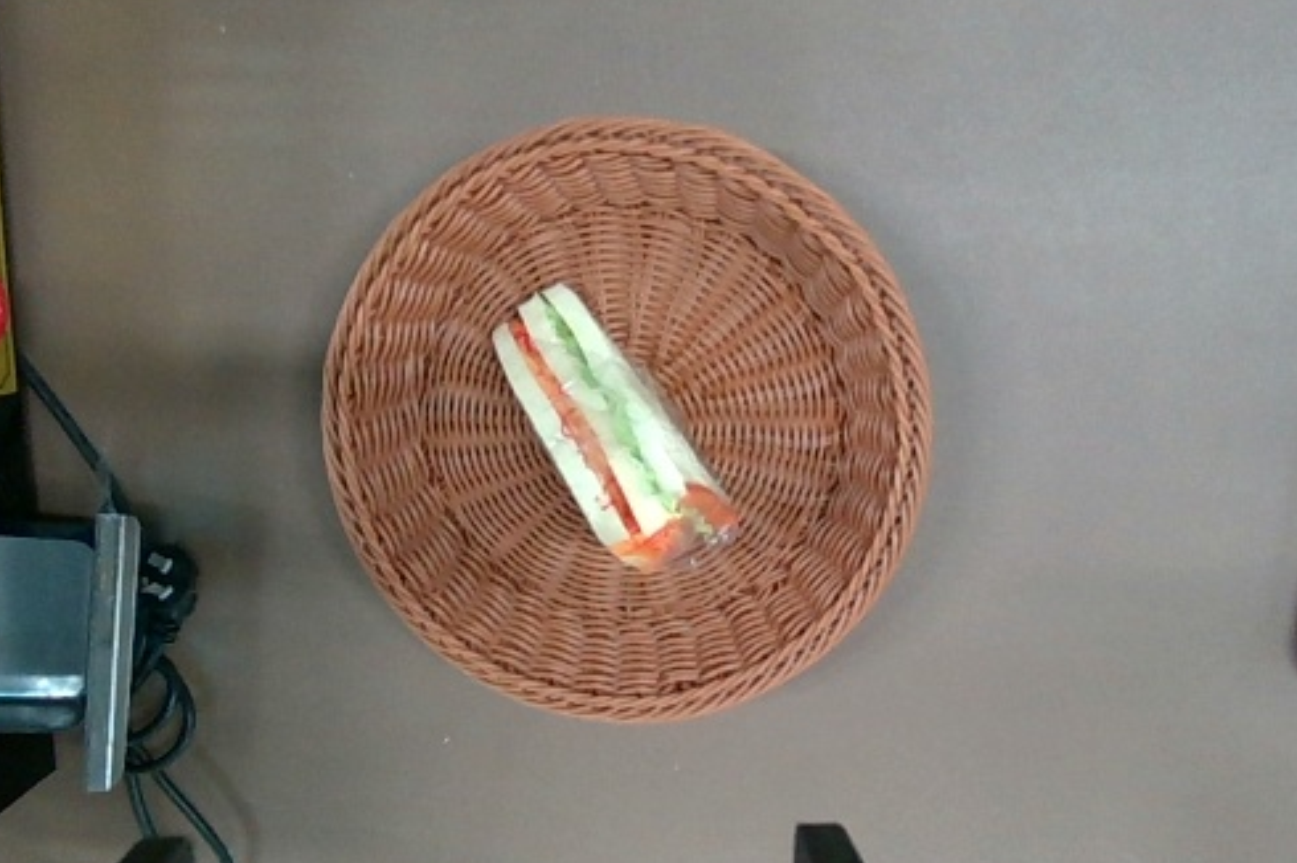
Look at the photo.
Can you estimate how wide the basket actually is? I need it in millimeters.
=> 290
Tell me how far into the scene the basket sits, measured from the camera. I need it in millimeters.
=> 514
